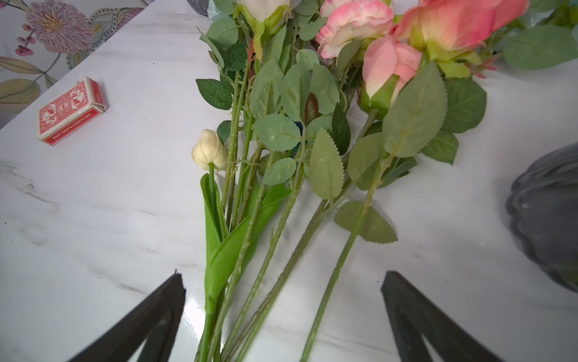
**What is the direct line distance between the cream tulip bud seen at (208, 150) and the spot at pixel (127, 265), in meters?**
Approximately 0.143 m.

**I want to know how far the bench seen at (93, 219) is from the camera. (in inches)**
Approximately 9.5 in.

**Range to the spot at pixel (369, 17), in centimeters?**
Approximately 17.6 cm.

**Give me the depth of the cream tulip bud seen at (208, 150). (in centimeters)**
Approximately 20.7 cm.

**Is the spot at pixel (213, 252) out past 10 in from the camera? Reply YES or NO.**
NO.

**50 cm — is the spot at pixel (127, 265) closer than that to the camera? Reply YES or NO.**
YES.

